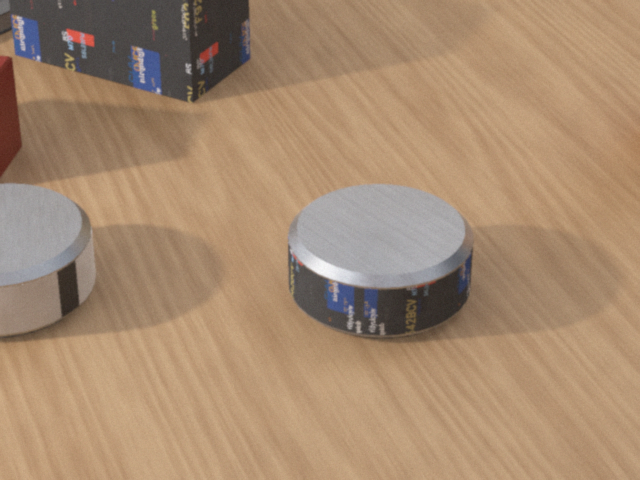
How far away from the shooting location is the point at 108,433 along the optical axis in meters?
0.68

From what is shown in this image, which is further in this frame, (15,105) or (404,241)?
(15,105)

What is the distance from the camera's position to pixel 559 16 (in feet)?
3.33

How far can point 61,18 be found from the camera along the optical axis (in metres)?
0.93

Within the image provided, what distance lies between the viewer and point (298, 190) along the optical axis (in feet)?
2.75

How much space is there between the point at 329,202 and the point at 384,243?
0.140 ft

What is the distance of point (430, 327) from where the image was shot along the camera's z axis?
0.73 meters

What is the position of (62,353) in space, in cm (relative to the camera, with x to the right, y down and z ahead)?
(-11.4, 5.0, 72.1)

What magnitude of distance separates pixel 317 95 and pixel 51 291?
0.840 feet

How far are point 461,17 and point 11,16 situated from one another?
0.28 m

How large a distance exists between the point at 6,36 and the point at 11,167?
0.16 m

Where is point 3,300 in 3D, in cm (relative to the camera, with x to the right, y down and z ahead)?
(-13.9, 2.7, 71.4)

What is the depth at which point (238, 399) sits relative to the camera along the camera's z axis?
0.69 m

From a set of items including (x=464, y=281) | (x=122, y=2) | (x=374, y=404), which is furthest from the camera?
(x=122, y=2)

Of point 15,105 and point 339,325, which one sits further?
point 15,105

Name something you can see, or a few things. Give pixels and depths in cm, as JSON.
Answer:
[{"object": "can", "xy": [380, 261], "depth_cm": 72.0}]

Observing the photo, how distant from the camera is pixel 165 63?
911mm

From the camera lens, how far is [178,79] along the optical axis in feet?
2.99
